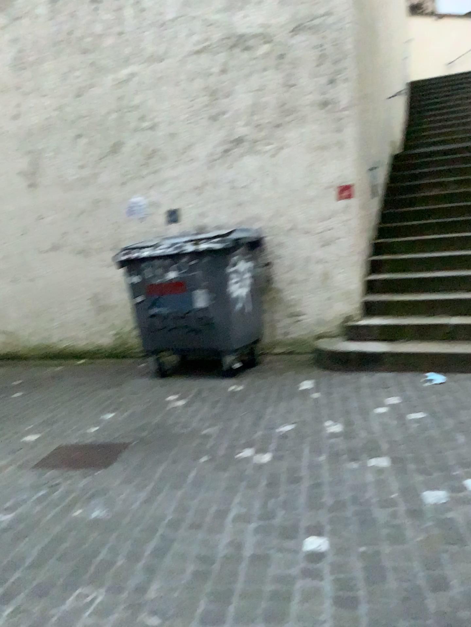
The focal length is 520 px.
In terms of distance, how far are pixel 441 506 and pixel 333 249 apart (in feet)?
9.39

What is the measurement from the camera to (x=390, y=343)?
4422 millimetres

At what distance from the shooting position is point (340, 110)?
4.69 meters

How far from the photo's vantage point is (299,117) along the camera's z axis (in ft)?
15.9

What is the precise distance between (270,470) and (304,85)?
3.58 metres

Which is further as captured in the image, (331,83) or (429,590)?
(331,83)

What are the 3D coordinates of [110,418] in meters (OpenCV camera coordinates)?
(-0.93, 0.84, 3.89)

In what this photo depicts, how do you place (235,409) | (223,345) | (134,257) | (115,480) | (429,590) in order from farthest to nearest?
(134,257) → (223,345) → (235,409) → (115,480) → (429,590)

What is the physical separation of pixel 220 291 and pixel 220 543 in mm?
2516

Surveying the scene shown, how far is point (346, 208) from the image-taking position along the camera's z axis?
15.6 ft

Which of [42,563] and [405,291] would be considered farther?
[405,291]

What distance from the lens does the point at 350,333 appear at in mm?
4645

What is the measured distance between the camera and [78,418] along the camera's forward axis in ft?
13.0

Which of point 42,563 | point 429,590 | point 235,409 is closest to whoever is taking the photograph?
point 429,590

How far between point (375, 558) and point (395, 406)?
5.15ft

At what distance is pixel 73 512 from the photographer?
2633 millimetres

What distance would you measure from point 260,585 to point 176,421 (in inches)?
71.5

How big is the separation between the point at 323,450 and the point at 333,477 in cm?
30

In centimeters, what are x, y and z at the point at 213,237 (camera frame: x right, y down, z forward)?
(-19, -63, 474)

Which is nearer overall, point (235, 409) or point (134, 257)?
point (235, 409)

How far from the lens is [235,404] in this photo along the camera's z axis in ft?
12.8

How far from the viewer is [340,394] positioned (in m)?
3.85

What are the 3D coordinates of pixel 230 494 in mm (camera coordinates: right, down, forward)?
(-19, 951, 2621)
